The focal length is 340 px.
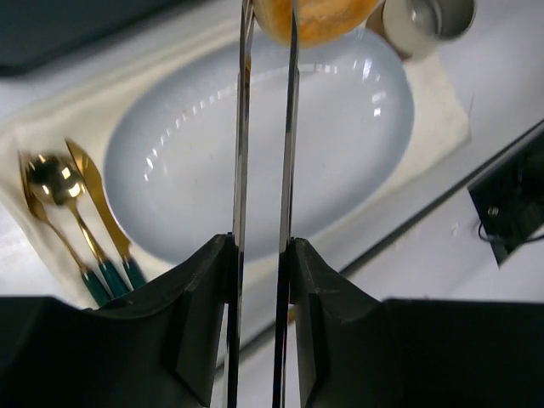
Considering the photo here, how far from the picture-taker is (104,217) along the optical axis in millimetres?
295

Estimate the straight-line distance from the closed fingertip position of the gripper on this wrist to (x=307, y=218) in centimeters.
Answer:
20.0

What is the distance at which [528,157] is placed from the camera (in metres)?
0.44

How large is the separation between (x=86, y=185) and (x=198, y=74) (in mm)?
139

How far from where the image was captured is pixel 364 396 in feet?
0.15

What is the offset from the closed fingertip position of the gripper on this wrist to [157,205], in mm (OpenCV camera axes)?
(-97, -18, 152)

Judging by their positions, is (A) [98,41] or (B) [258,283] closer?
(A) [98,41]

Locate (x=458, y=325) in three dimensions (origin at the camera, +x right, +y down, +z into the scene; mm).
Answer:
(18, 11, 32)

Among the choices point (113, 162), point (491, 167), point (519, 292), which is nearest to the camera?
point (113, 162)

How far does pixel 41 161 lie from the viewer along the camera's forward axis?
26.7cm

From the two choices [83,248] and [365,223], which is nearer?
[83,248]

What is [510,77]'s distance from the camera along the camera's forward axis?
0.44m

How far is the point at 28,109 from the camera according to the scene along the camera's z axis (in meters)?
0.27

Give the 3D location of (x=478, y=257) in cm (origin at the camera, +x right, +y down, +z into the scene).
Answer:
(27.4, 6.7, 43.7)

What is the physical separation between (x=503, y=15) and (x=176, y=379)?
1.829ft

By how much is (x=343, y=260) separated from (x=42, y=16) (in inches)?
14.35

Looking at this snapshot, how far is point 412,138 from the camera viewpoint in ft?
1.26

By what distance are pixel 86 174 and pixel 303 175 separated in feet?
0.67

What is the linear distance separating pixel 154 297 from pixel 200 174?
24.5cm

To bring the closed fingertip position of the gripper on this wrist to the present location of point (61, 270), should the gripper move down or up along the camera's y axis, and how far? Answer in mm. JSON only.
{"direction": "down", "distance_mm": 38}

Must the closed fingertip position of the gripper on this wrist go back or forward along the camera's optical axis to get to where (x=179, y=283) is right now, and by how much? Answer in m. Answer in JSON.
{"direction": "back", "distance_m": 0.058}

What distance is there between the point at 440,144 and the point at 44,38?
41.6cm

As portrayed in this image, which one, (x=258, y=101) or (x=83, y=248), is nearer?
(x=83, y=248)

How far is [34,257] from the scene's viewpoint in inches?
11.24

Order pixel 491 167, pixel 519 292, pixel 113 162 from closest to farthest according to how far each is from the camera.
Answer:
pixel 113 162, pixel 491 167, pixel 519 292

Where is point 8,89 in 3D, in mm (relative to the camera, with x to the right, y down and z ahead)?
(-217, -97, 272)

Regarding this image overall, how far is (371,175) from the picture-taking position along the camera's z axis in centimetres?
35.6
